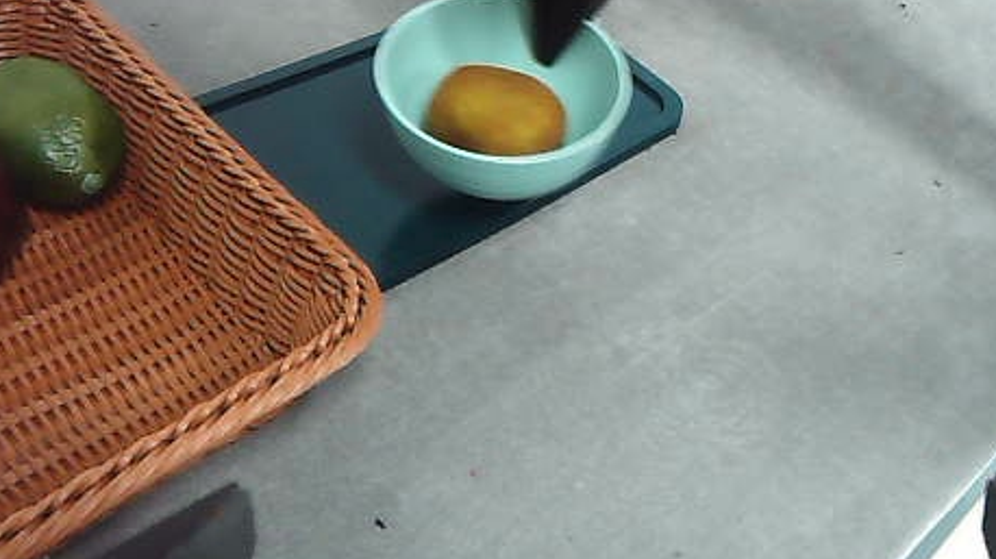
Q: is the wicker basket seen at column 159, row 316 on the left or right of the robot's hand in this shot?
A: left
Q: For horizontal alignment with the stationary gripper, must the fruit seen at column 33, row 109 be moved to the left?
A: no
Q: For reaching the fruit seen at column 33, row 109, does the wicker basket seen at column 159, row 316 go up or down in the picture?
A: up
